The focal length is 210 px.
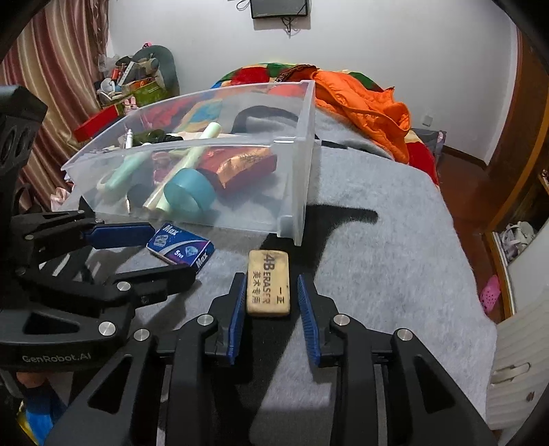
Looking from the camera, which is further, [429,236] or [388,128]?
[388,128]

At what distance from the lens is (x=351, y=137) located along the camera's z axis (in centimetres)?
33.5

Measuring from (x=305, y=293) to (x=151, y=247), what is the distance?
11.5 centimetres

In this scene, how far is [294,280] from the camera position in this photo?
5.06 inches

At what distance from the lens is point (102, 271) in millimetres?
134

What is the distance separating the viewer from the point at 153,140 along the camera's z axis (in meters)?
0.225

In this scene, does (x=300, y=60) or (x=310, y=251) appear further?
(x=300, y=60)

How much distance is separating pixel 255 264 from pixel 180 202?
7.2cm

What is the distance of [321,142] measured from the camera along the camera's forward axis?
0.224m

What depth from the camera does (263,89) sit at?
0.661ft

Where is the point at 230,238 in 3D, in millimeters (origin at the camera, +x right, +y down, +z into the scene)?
(-28, 7, 152)

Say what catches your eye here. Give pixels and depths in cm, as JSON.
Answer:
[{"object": "bin", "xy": [295, 192], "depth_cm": 11.3}, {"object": "orange quilt", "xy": [364, 103], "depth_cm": 36.4}, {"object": "box", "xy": [180, 244], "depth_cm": 14.0}]

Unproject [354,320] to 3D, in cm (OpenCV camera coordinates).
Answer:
(3.5, 3.8, 7.7)

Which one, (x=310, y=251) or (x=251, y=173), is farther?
(x=310, y=251)

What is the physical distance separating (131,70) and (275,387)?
6.943 ft

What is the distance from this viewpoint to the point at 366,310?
10.7 cm

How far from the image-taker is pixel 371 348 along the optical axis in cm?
6.0

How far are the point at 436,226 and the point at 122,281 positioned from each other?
22.8 cm
